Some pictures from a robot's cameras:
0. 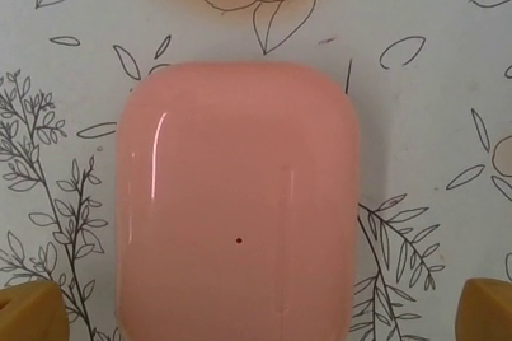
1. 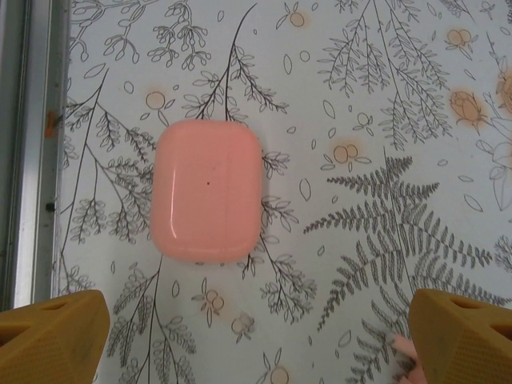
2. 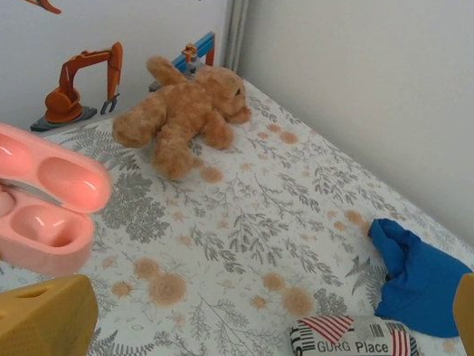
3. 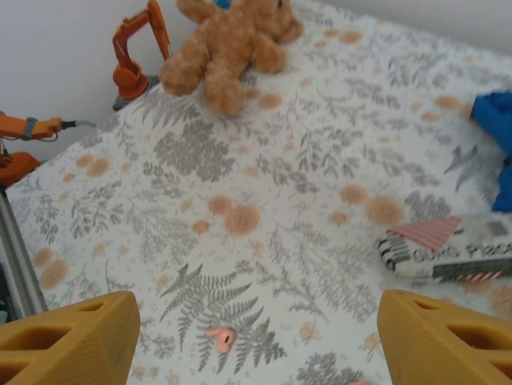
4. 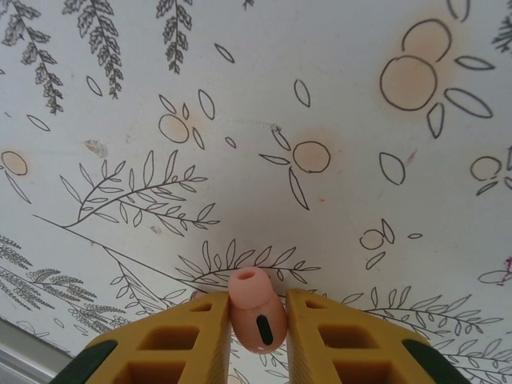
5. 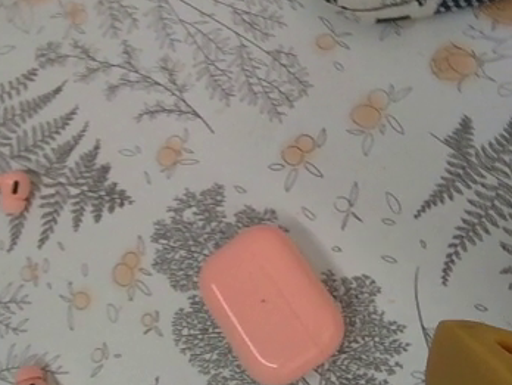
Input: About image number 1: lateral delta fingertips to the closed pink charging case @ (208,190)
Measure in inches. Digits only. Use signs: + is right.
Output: -0.8
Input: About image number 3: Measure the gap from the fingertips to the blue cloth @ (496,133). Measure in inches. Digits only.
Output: 15.3
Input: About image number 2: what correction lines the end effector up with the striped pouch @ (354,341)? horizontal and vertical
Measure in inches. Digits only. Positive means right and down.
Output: (3.8, 12.1)
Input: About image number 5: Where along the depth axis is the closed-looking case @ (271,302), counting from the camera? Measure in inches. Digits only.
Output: 8.9
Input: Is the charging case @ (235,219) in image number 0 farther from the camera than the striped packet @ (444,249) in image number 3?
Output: no
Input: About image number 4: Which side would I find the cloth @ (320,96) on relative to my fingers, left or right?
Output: right
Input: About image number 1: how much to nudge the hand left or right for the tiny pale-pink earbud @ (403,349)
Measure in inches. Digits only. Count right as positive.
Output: 2.6
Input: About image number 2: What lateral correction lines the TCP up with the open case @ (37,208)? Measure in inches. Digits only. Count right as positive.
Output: -3.8
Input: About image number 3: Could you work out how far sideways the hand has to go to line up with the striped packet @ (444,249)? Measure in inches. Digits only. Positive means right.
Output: 7.0
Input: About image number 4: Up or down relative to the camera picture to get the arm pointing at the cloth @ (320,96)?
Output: up
